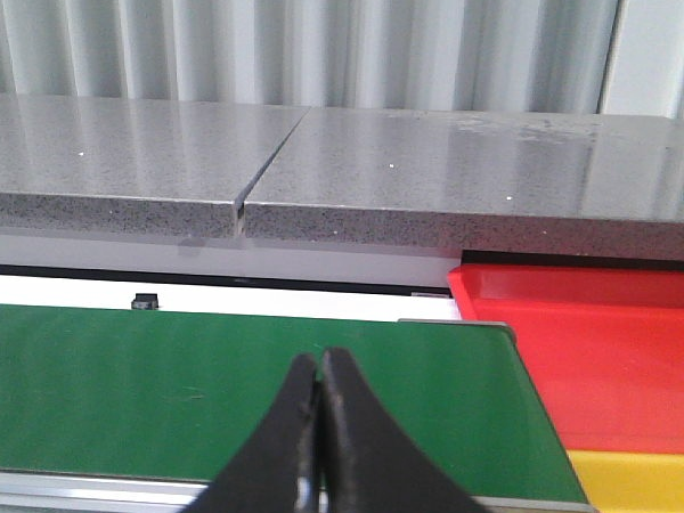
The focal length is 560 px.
The yellow tray near (636, 488): nearer than 200 mm to the end effector's fingertips? (yes/no)
no

